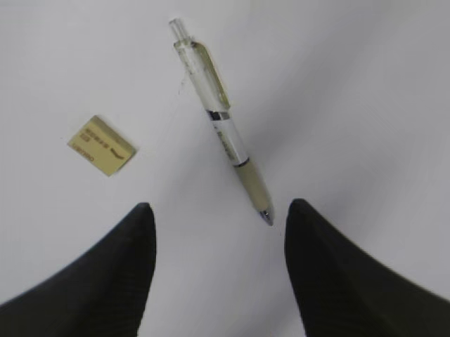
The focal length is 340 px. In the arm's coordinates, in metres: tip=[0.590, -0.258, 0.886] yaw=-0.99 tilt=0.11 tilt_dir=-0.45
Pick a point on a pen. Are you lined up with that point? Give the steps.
Pen: at (194, 55)
Spot straight below the gripper: (204, 135)
Error right in the image: about -0.006 m
Error up in the image: about 0.049 m
Image right, in the arm's axes = (cos(yaw), sin(yaw)) = (cos(-0.99), sin(-0.99)) = (0.549, -0.836)
Image up, in the arm's axes = (-sin(yaw), cos(yaw)) = (0.836, 0.549)
Move = error right * image right + error up * image up = -0.006 * (0.549, -0.836) + 0.049 * (0.836, 0.549) = (0.038, 0.032) m
New position = tip + move = (0.590, -0.258) + (0.038, 0.032) = (0.628, -0.226) m
Distance to move = sqrt(0.038^2 + 0.032^2) = 0.050 m
Lined up (within 0.02 m)? 0.050 >= 0.02, so no
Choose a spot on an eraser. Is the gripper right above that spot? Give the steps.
Eraser: at (95, 142)
Spot straight below the gripper: (204, 135)
Error right in the image: about -0.064 m
Error up in the image: about 0.000 m
Image right, in the arm's axes = (cos(yaw), sin(yaw)) = (cos(-0.99), sin(-0.99)) = (0.549, -0.836)
Image up, in the arm's axes = (-sin(yaw), cos(yaw)) = (0.836, 0.549)
Move = error right * image right + error up * image up = -0.064 * (0.549, -0.836) + 0.000 * (0.836, 0.549) = (-0.035, 0.054) m
New position = tip + move = (0.590, -0.258) + (-0.035, 0.054) = (0.555, -0.204) m
Distance to move = sqrt((-0.035)^2 + 0.054^2) = 0.064 m
Lined up (within 0.02 m)? 0.064 >= 0.02, so no
